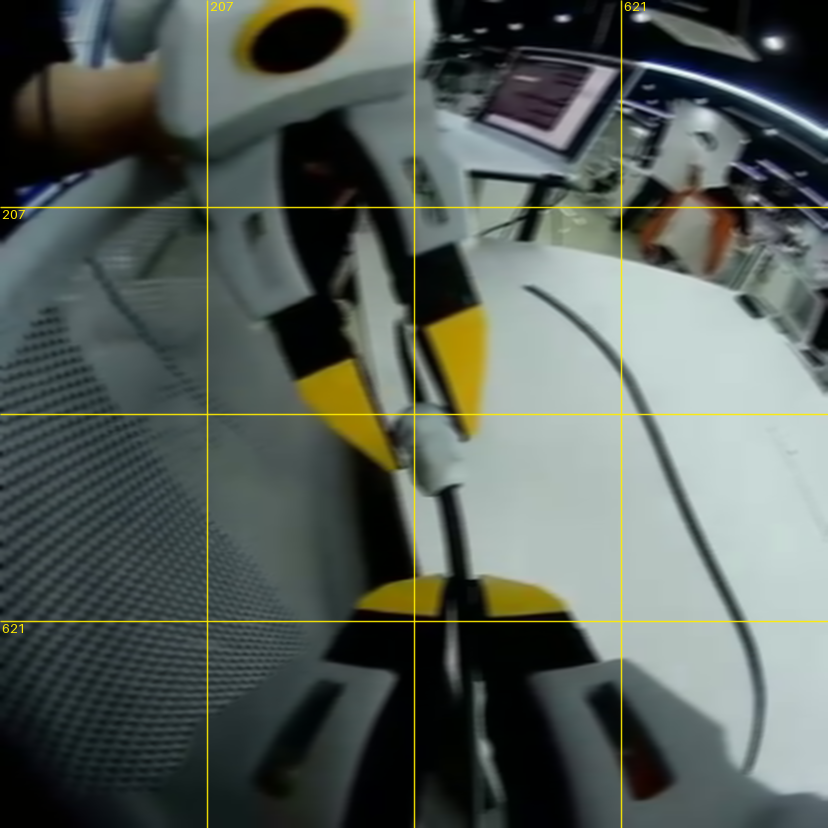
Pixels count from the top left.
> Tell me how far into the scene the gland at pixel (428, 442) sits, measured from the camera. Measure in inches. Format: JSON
{"estimate_in": 5}
